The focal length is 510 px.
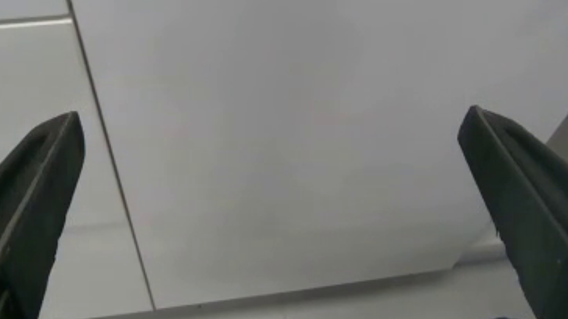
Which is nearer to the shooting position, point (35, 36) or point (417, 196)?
point (35, 36)

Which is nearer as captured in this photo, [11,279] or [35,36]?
[11,279]

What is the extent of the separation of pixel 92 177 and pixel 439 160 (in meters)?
0.311

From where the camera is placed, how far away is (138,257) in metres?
0.511

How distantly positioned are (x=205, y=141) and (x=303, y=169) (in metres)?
0.100

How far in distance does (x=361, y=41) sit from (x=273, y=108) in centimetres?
7.9

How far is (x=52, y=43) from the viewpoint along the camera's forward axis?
0.286 meters

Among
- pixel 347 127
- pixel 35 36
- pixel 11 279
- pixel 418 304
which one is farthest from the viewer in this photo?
pixel 418 304

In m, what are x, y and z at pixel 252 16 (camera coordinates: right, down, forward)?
(-0.020, -0.086, 0.306)

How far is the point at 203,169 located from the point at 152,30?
5.79 inches

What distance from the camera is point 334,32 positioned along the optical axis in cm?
33.2

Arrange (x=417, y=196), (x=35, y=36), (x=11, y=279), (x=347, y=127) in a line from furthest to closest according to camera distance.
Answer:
(x=417, y=196) > (x=347, y=127) > (x=35, y=36) > (x=11, y=279)

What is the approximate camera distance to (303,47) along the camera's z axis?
337 millimetres

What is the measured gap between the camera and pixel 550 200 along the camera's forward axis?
0.100m

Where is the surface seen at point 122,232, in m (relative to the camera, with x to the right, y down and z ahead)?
(-0.152, 0.068, 0.466)

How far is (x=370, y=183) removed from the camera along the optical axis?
0.495 m

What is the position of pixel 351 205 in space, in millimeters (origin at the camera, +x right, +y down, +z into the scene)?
(66, 46, 520)

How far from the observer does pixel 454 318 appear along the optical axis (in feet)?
2.525

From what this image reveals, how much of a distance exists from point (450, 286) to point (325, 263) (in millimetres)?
277

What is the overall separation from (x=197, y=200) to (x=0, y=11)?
0.234m

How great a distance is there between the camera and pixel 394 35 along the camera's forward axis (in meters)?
0.347

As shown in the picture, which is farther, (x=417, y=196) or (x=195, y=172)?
(x=417, y=196)

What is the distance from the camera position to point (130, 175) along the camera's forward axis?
1.318 feet
